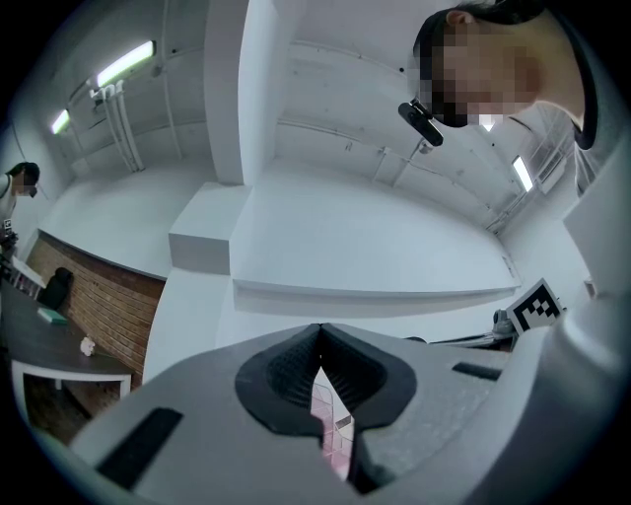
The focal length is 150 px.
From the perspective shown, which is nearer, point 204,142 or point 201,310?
point 201,310

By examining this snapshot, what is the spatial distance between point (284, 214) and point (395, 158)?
5.458 ft

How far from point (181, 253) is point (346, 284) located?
1.026m

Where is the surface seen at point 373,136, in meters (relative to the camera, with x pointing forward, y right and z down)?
(1.642, 0.760, -1.543)

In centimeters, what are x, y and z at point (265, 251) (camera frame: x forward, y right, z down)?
(93.7, -33.2, 0.1)

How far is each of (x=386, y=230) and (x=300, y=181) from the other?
100.7 cm

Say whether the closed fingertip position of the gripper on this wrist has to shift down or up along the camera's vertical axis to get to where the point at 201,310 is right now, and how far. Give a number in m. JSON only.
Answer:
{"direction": "down", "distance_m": 0.256}

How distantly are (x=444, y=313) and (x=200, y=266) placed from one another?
77.73 inches

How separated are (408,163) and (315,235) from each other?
67.04 inches

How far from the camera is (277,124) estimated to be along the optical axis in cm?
139.0

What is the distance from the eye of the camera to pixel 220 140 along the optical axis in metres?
0.714

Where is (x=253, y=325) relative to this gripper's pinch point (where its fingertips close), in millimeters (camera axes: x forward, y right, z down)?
(699, -390, 405)

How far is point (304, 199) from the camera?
1316 mm

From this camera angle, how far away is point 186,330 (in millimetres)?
552

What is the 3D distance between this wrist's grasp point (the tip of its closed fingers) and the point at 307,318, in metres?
0.881

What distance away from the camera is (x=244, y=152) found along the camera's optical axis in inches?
33.36

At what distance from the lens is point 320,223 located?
118.4 cm

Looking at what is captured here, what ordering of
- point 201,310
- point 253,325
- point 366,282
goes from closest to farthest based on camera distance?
point 201,310 → point 253,325 → point 366,282

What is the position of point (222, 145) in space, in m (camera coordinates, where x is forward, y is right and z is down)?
(0.743, -0.608, -0.680)

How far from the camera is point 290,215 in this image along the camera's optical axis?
1165mm

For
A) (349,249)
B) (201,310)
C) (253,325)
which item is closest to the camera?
(201,310)

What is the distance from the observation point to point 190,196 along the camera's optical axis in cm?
111.1

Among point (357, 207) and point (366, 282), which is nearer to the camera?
point (366, 282)

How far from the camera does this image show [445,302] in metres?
1.160

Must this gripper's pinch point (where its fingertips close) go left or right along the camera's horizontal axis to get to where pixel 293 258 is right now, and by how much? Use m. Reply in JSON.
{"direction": "left", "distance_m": 0.159}

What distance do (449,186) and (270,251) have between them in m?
2.836

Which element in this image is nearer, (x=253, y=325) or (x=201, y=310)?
(x=201, y=310)
